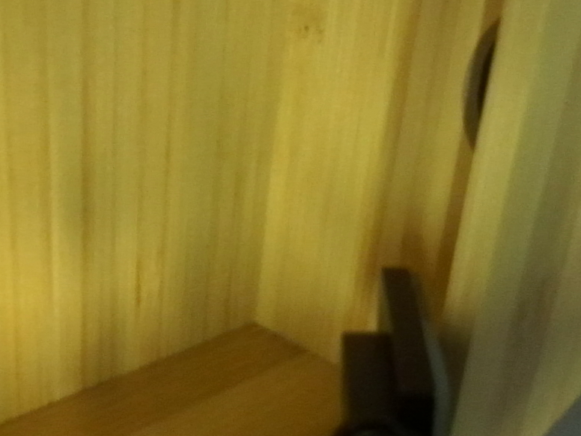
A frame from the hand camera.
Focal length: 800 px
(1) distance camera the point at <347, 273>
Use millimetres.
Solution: 183 millimeters
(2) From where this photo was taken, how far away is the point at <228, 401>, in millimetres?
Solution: 170 millimeters
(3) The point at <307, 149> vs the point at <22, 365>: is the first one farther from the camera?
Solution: yes
